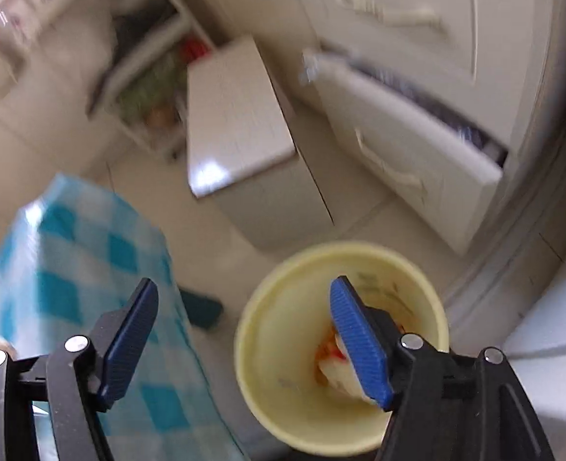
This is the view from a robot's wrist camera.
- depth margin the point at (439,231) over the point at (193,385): 0.092 metres
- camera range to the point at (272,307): 0.352 metres
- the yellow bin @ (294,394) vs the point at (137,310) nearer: The point at (137,310)
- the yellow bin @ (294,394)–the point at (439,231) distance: 0.318 metres
